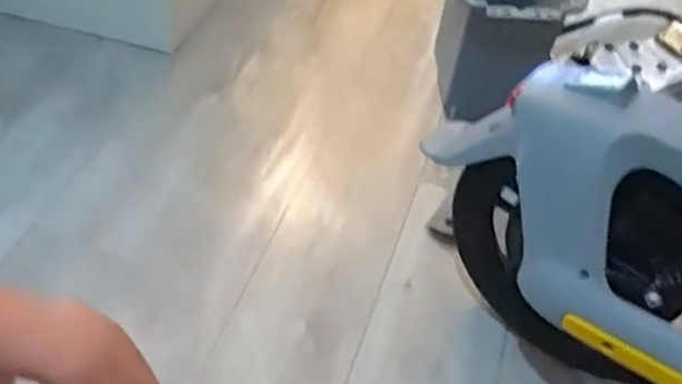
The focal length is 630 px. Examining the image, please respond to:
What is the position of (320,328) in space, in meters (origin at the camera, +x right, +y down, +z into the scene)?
(-0.035, 0.205, 0.971)

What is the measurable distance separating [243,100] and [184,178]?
229 millimetres

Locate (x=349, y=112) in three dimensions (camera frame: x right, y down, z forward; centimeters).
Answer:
(1.3, -16.3, 127.0)

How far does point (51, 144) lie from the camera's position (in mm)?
1131

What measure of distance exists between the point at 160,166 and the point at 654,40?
1047mm

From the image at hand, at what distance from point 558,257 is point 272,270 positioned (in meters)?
0.43

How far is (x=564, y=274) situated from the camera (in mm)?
772

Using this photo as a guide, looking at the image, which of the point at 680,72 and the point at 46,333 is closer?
the point at 46,333

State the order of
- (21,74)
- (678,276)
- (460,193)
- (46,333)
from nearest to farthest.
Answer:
(46,333) → (678,276) → (460,193) → (21,74)

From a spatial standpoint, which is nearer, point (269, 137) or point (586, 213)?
point (586, 213)

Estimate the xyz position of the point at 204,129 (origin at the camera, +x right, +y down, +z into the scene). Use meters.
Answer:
(-0.267, -0.122, 1.195)

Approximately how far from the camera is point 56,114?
1.16 m

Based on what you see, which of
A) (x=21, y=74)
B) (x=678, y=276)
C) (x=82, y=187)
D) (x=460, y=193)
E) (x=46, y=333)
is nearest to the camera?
(x=46, y=333)

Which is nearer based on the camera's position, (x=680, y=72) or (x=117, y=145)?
(x=117, y=145)

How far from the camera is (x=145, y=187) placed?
3.563 feet

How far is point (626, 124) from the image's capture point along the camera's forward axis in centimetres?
71.4

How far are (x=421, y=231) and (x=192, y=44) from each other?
0.63 m

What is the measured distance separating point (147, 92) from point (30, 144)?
0.814 feet

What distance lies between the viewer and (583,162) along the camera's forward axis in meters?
0.74

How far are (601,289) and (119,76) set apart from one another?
950 mm

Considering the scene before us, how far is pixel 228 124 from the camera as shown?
1209mm

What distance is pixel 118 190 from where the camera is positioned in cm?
107.0

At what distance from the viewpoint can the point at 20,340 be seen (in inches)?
13.95
